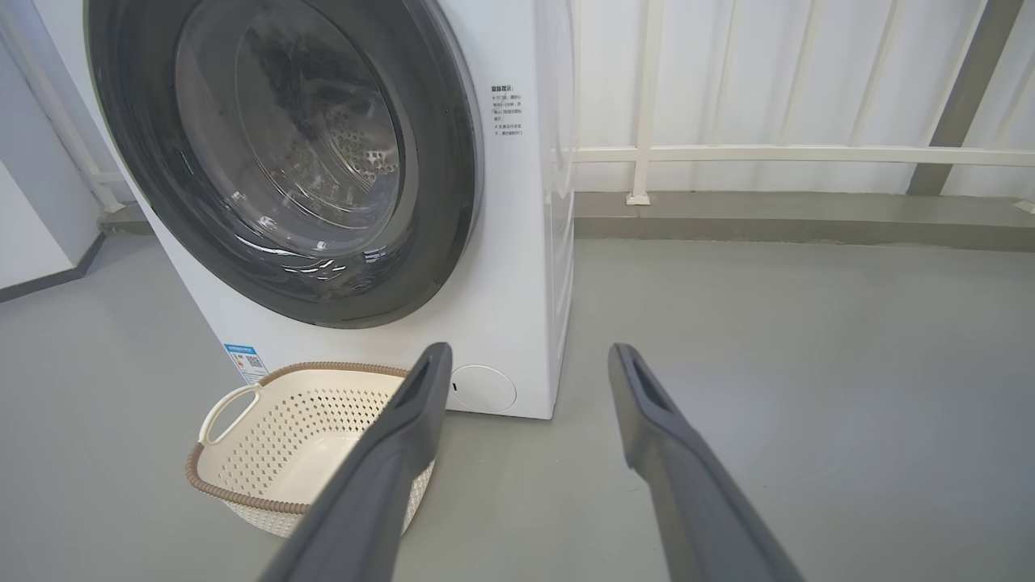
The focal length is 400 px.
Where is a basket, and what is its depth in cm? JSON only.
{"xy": [264, 467], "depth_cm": 55.6}
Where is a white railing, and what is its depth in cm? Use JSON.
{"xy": [644, 152], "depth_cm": 104.7}
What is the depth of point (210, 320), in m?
0.633
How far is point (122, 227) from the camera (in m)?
1.474
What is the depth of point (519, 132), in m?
0.383
